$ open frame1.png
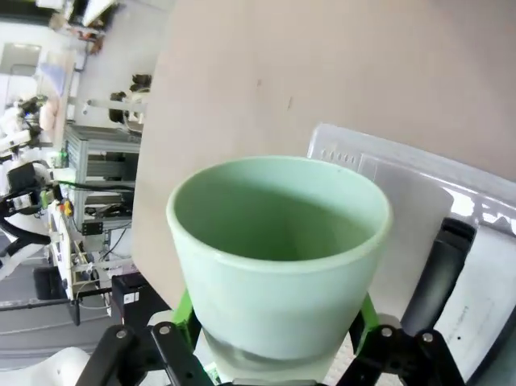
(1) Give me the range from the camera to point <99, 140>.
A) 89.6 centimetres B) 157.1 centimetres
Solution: B
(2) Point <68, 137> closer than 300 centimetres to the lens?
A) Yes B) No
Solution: A
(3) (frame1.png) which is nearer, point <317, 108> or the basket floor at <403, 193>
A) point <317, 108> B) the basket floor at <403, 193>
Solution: B
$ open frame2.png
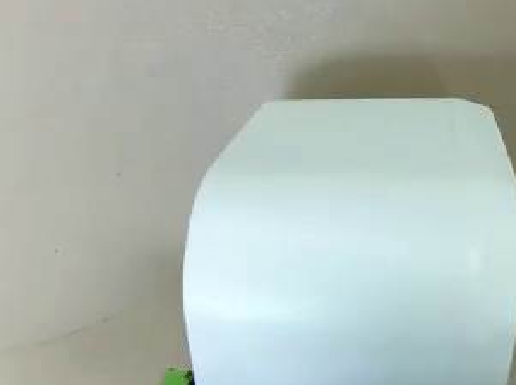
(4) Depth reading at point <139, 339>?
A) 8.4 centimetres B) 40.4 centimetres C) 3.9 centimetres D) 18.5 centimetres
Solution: D
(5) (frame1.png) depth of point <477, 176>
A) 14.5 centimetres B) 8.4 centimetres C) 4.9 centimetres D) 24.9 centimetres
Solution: A
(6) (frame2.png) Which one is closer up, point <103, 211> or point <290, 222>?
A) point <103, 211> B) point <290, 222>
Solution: B
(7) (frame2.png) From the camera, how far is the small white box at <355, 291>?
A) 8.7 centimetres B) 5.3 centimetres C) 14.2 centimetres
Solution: A
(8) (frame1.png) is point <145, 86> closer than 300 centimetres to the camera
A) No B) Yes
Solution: B
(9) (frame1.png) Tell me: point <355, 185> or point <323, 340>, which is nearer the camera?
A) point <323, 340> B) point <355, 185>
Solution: A
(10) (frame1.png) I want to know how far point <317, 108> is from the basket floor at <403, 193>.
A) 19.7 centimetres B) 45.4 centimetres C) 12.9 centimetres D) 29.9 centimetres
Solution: C
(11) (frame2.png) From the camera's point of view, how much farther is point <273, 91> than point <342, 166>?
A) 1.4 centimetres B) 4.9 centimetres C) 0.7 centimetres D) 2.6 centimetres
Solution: B
